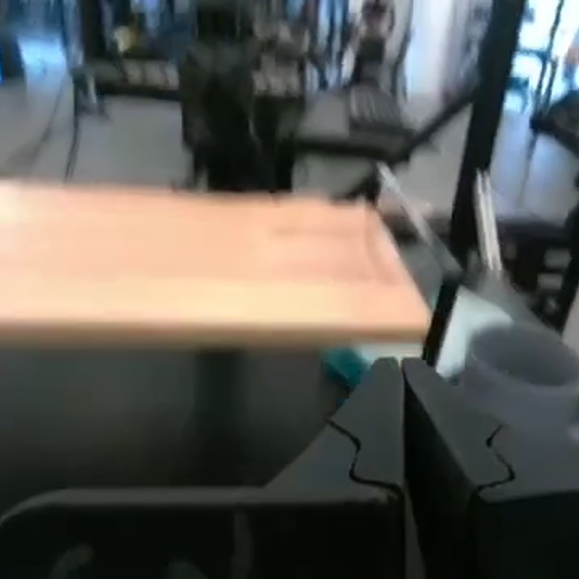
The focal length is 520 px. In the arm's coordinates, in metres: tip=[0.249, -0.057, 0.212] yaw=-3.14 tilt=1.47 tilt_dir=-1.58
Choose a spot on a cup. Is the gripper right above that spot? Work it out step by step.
Cup: pixel (529, 399)
Where the gripper would land: below the picture
Gap right in the picture ≈ 0.122 m
Gap up in the picture ≈ 0.191 m
Picture right, in the arm's axes = (cos(yaw), sin(yaw)) = (cos(-3.14), sin(-3.14)) = (-1.000, -0.002)
Picture up, in the arm's axes = (-sin(yaw), cos(yaw)) = (0.002, -1.000)
Move = gap right × picture right + gap up × picture up = 0.122 × (-1.000, -0.002) + 0.191 × (0.002, -1.000) = (-0.122, -0.191) m
New position = tip + move = (0.249, -0.057) + (-0.122, -0.191) = (0.127, -0.248) m
Distance to move = √((-0.122)² + (-0.191)²) = 0.227 m
Lined up (within 0.02 m)? 0.227 ≥ 0.02, so no
